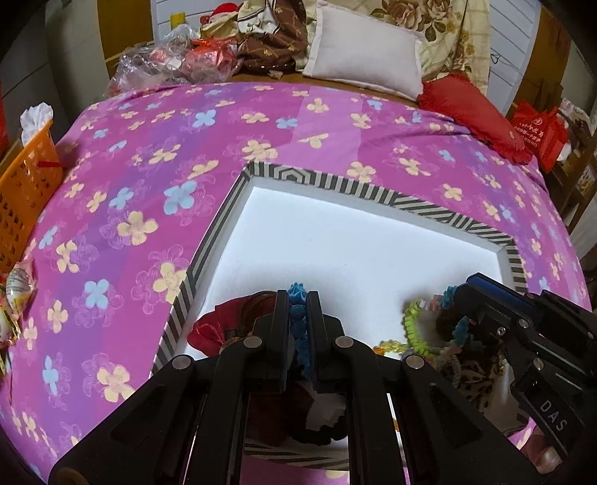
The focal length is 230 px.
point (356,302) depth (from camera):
7.1 inches
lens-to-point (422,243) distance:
8.5 inches
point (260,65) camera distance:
21.3 inches
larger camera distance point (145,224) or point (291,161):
point (291,161)
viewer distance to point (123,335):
5.8 inches
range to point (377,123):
13.2 inches
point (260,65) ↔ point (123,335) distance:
29.1 inches
